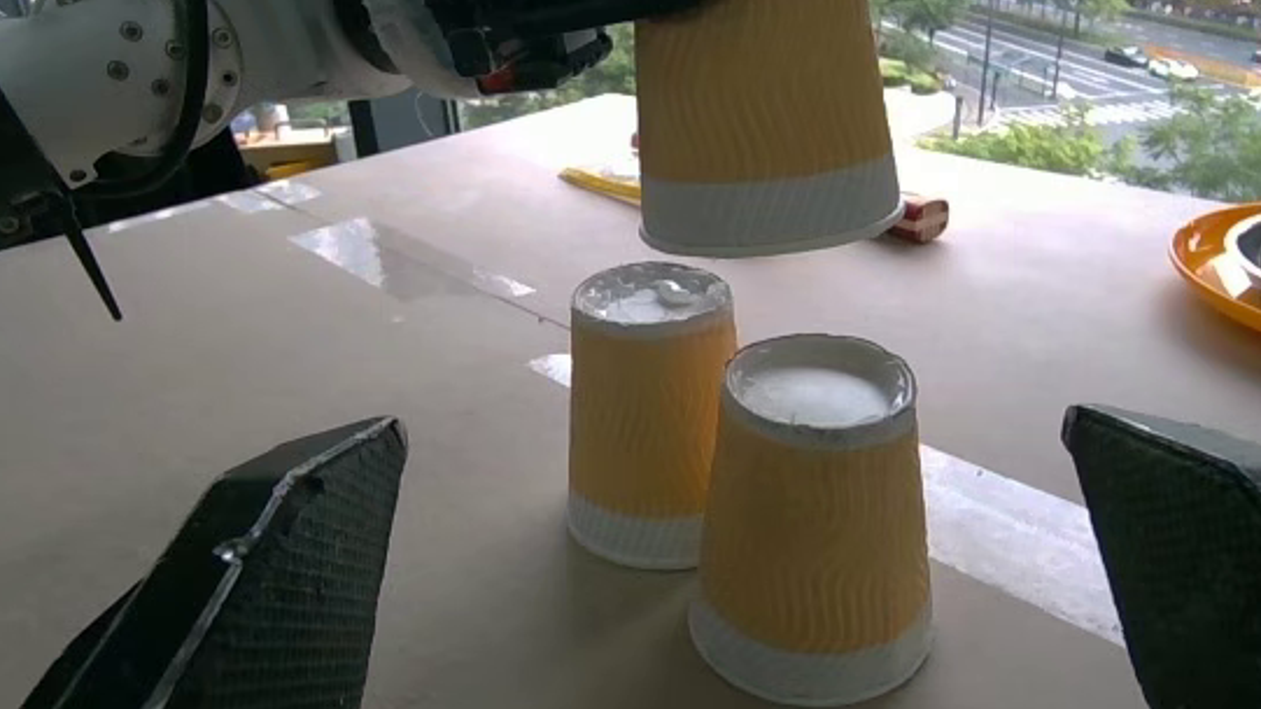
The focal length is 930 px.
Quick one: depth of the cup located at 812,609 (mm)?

248 mm.

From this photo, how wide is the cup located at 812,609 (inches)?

I'd say 2.4 in.

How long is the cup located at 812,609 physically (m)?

Probably 0.103 m.

